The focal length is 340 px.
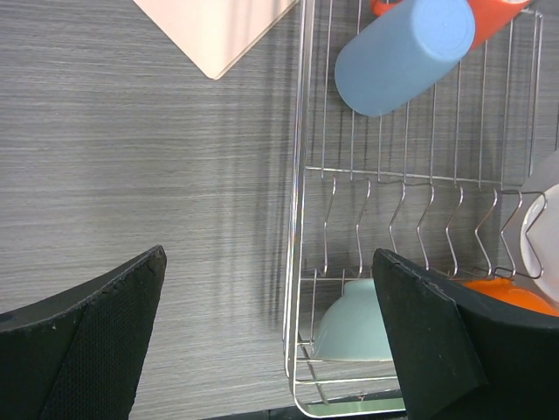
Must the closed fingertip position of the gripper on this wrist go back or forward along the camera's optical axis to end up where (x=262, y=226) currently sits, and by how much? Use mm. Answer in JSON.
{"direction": "forward", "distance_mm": 196}

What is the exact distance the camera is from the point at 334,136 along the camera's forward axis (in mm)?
358

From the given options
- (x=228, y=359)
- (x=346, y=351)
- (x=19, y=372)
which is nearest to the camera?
(x=19, y=372)

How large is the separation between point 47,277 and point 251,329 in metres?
0.194

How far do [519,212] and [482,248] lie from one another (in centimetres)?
7.4

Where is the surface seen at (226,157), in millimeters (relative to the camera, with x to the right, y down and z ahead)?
(-52, -52, 335)

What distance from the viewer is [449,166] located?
1.277 ft

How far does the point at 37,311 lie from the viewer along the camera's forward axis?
0.080m

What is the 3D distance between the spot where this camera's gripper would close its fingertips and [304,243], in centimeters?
20.9

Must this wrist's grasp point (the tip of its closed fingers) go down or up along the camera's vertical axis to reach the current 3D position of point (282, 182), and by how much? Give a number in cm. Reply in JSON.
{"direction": "up", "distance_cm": 4.8}

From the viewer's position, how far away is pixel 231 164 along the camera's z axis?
0.336 meters

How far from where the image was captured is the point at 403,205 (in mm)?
378

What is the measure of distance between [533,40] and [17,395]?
0.547 metres

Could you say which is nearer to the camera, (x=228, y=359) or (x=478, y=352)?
(x=478, y=352)

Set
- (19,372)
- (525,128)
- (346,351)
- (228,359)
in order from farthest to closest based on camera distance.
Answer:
(525,128) → (228,359) → (346,351) → (19,372)

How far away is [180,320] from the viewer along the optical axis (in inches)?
13.05

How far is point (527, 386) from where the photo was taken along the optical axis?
6.3 centimetres

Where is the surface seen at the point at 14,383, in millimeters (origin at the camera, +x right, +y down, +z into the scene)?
(-48, 31, 61)

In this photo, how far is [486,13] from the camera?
25.9 cm

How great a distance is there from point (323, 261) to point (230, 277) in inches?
3.87

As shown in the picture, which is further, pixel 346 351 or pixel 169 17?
pixel 169 17

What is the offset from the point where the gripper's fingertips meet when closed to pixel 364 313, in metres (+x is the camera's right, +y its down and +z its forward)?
(0.069, 0.061, 0.116)

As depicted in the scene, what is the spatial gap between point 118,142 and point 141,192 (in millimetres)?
50

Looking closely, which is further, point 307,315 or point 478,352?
point 307,315

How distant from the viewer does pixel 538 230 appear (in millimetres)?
320

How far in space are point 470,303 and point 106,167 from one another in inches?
12.35

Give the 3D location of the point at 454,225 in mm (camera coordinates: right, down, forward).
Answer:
(201, 15, 393)
